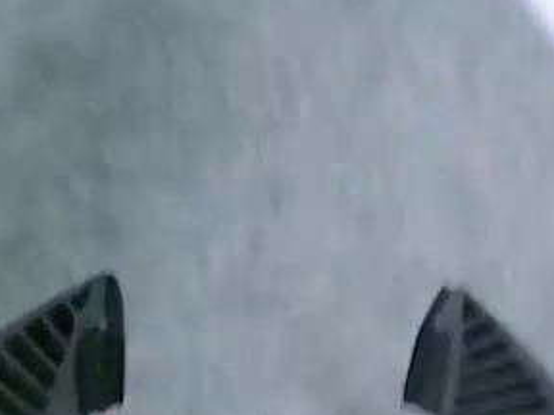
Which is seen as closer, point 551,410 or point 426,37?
point 551,410

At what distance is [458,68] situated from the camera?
39.3cm

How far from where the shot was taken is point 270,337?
1.098 feet

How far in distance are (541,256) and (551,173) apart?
0.038 meters

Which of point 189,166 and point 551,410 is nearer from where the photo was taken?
point 551,410

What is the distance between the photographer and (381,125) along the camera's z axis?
14.71 inches

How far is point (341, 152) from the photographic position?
364mm

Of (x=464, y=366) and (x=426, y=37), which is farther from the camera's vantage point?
(x=426, y=37)

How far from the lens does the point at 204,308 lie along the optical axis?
327mm

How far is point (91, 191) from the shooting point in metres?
0.320

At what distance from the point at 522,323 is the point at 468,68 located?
4.38 inches

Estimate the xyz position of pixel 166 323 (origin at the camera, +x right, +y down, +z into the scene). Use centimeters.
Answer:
(-4.0, 4.3, 32.0)

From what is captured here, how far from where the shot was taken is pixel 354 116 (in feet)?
1.212

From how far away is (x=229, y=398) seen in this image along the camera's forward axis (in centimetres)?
32.3

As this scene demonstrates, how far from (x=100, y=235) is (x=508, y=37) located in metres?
0.208

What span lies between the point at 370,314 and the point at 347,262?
0.86 inches

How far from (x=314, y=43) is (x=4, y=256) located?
0.513ft

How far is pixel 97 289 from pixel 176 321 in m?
0.198

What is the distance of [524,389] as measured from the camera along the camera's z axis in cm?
10.9

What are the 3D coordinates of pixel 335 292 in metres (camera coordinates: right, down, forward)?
(0.023, 0.033, 0.350)

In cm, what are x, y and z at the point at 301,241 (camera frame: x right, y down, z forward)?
(0.9, 1.3, 34.9)
